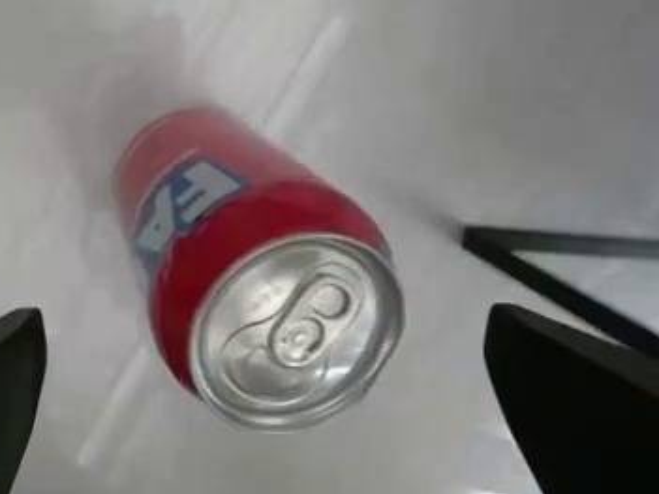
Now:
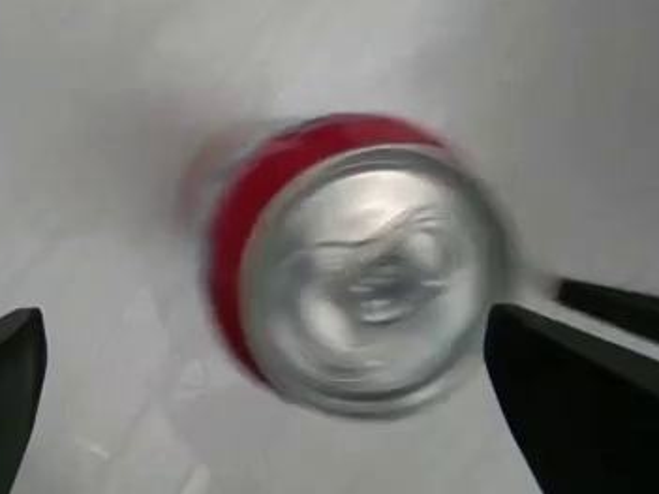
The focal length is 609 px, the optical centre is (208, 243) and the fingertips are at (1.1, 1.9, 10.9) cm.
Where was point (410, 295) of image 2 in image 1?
[321, 338]
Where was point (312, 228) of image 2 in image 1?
[233, 316]
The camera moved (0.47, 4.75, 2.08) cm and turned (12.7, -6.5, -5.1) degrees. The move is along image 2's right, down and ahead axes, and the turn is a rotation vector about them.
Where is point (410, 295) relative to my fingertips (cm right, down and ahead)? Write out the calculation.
Match in image 1: (321, 338)
Lens distortion: small
Without the rotation = (321, 338) rotated by (-12.7, 6.5, 5.1) degrees = (388, 503)
Parallax in y = 503 − 295 = 208 px
Pixels from centre = 503 − 243 = 260 px
Depth = (focal length × move down − pixels from centre × move ahead) / parallax = (609 × 4.75 − 260 × 2.08) / 208 = (2892.75 − 540.8) / 208 = 2351.95 / 208 = 11.3 cm
Right of the camera = (x − centre x) × depth / focal length = (410 − 208) × 11.3 / 609 = 3.7 cm
Down from the camera = (y − centre y) × depth / focal length = (295 − 243) × 11.3 / 609 = 1.0 cm
Offset = (right, down, depth) − fingertips = (3.7, 1.0, 11.3) − (1.1, 1.9, 10.9) = (2.6, -0.9, 0.4) cm
Would the fingertips close on that exact spot? maybe
